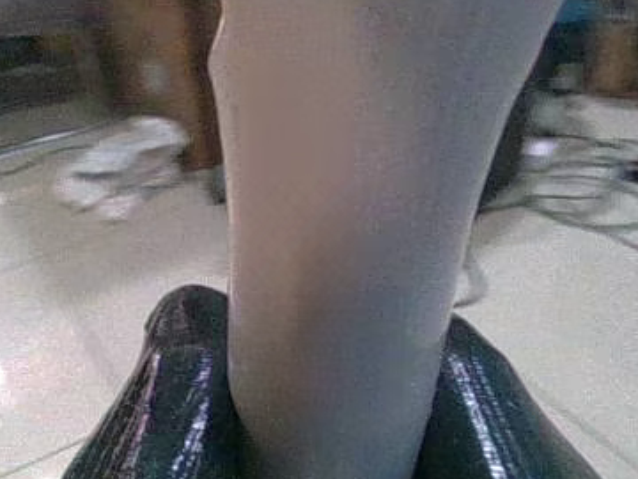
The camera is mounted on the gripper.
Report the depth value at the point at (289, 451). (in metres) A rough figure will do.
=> Its depth is about 0.07 m.
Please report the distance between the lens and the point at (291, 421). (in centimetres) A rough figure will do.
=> Roughly 6 cm.
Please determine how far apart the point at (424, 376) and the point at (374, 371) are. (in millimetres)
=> Approximately 6 mm.
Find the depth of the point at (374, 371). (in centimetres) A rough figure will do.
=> About 6 cm from the camera.
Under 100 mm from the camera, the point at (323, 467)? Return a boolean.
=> true
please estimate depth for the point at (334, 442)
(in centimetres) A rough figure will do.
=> About 6 cm from the camera.
